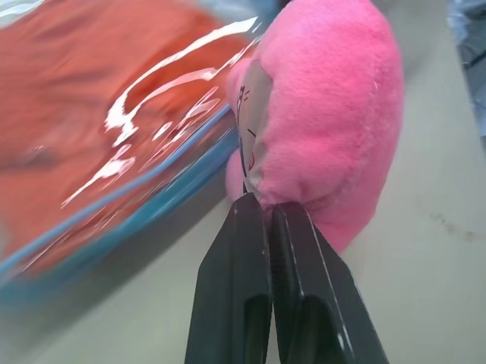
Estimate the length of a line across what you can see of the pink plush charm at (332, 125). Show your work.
Physical size ≈ 5.1 cm
Opposite edges: (237, 124), (400, 126)
Apparent size = √((400 − 237)² + (126 − 124)²) = 163 px
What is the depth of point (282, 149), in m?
0.078
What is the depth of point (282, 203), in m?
0.079
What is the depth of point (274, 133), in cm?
7.9
